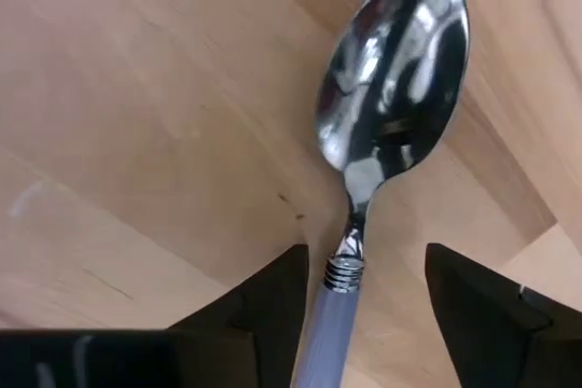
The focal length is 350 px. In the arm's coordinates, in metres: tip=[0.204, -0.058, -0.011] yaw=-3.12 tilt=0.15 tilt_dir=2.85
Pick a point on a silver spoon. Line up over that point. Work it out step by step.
Silver spoon: at (399, 60)
Where the gripper would land: (371, 255)
Gap right in the picture ~ 0.001 m
Gap up in the picture ~ 0.057 m
Picture right, in the arm's axes = (cos(yaw), sin(yaw)) = (cos(-3.12), sin(-3.12)) = (-1.000, -0.022)
Picture up, in the arm's axes = (-sin(yaw), cos(yaw)) = (0.022, -1.000)
Move = gap right * picture right + gap up * picture up = 0.001 * (-1.000, -0.022) + 0.057 * (0.022, -1.000) = (0.000, -0.057) m
New position = tip + move = (0.204, -0.058) + (0.000, -0.057) = (0.204, -0.115) m
Distance to move = sqrt(0.000**2 + (-0.057)**2) = 0.057 m
Lined up already (within 0.02 m)? 0.057 >= 0.02, so no
